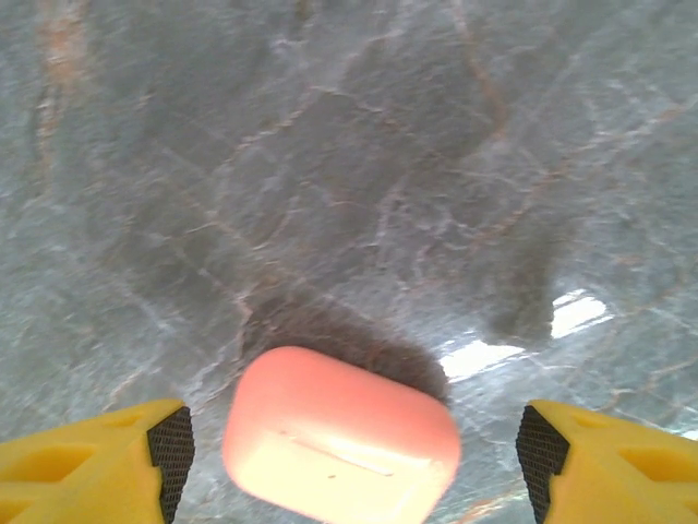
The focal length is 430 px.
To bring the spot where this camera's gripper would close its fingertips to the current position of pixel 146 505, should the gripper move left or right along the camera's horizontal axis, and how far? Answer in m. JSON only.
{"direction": "left", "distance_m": 0.037}

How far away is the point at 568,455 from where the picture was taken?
7.3cm

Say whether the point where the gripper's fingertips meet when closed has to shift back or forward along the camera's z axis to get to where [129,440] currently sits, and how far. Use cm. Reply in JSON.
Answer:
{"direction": "back", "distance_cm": 2.3}

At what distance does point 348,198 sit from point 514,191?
0.038 m

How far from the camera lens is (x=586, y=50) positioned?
0.087 meters

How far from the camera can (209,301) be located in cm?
11.6

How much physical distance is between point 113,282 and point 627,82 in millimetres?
134

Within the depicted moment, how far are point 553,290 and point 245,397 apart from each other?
3.18 inches

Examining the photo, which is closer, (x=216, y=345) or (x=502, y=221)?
(x=502, y=221)

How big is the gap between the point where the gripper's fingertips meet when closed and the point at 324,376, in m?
0.015

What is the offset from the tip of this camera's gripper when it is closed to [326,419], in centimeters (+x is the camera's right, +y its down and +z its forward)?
(-0.7, 0.3, 0.6)

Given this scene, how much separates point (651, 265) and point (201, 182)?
11.0cm

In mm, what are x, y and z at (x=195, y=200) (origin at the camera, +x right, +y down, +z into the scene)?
(-40, -15, 107)

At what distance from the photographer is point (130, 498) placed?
69mm

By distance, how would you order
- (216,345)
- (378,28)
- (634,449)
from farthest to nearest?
(216,345) > (378,28) > (634,449)

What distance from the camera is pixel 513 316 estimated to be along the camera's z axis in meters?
0.108

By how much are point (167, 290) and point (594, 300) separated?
0.365 ft

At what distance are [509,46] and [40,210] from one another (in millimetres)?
123

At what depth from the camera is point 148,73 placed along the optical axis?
0.321 feet

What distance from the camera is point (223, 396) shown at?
0.127 meters

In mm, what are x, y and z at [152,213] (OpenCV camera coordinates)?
(-52, -12, 109)

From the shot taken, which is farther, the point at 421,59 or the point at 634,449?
the point at 421,59

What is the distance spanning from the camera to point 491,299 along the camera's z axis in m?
0.107

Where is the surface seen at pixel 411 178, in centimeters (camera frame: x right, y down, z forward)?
(1.4, -1.9, 9.9)

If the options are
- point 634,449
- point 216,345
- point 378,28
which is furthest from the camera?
point 216,345

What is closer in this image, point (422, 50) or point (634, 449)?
point (634, 449)

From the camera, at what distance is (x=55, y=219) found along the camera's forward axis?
4.46 inches
